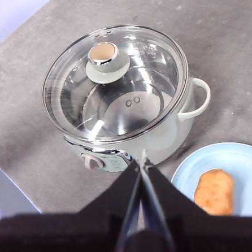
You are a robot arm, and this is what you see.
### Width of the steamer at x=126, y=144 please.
Around 235 millimeters

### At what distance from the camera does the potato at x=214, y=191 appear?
Around 367 millimeters

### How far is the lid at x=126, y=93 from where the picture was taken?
Around 531 millimeters

